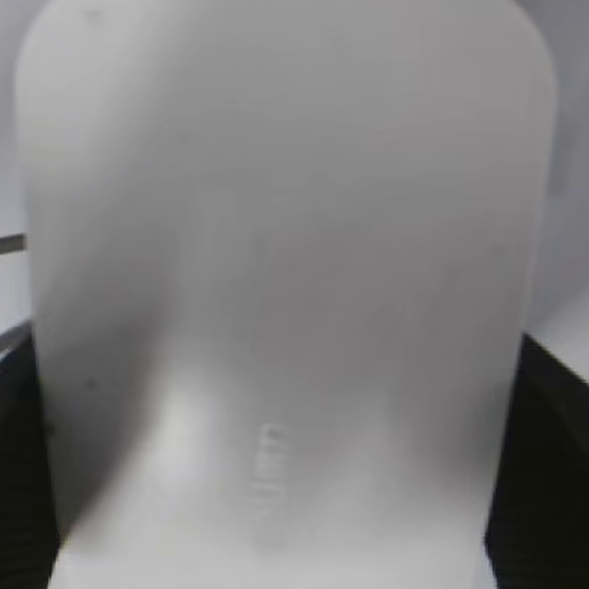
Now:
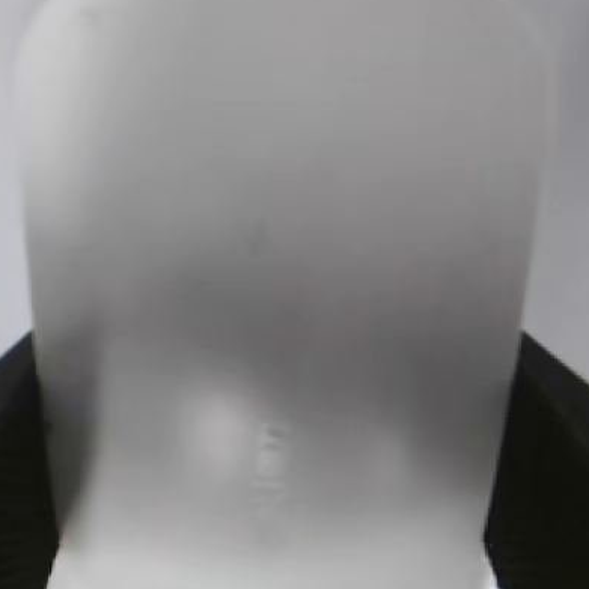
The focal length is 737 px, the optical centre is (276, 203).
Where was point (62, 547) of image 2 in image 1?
moved
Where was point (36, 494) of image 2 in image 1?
on the gripper
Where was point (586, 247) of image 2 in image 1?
out of view
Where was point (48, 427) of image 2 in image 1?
on the gripper
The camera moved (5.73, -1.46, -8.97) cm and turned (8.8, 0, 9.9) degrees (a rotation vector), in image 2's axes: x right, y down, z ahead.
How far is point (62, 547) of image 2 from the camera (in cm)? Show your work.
Same point in image 1: it moved, so can't triangulate
Estimated depth ≈ 10.7 cm
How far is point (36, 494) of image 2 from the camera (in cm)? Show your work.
Same point in image 1: it moves with the camera, so can't triangulate
Estimated depth ≈ 9.6 cm
